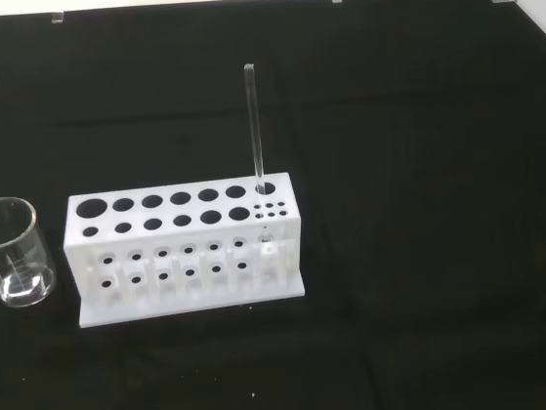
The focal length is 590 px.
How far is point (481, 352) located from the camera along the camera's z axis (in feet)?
1.923

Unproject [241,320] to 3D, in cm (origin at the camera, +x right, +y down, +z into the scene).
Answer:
(-3.2, 11.9, 61.4)

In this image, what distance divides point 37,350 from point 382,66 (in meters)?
0.656

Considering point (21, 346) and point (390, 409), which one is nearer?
point (390, 409)

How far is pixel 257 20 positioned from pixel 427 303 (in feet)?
2.123

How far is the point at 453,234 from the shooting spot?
69.8 centimetres

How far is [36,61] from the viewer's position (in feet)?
3.182

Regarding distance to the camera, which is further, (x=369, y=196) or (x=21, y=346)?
(x=369, y=196)

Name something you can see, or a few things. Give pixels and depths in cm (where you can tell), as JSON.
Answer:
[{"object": "white test tube rack", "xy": [183, 249], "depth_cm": 60.0}, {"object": "small clear glass beaker", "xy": [13, 251]}, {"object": "thin clear glass rod", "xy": [254, 129]}]

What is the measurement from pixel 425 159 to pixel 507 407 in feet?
1.145

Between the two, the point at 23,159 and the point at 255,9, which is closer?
the point at 23,159

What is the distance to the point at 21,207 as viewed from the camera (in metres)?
0.605

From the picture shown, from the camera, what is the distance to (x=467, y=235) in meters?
0.697

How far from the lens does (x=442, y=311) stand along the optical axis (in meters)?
0.620

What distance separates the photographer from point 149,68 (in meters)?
0.955

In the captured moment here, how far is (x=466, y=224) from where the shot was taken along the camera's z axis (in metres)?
0.709

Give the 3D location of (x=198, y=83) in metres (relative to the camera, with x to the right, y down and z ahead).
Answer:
(-0.115, -0.189, 0.926)

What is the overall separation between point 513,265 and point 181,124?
1.563ft
